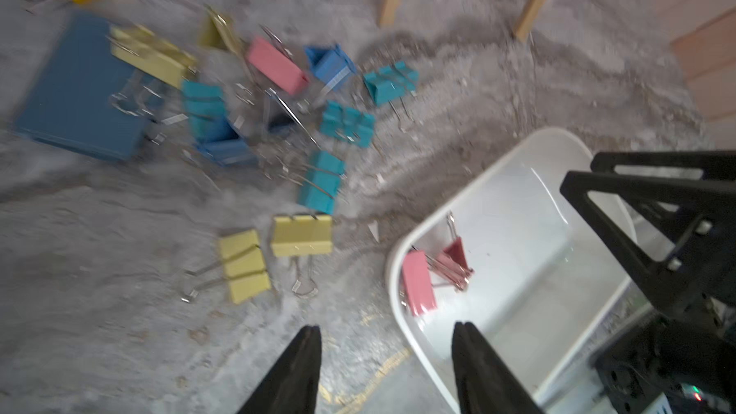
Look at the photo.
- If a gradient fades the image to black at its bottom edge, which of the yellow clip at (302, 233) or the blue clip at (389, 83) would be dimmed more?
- the yellow clip
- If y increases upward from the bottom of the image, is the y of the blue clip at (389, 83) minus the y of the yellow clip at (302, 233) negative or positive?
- positive
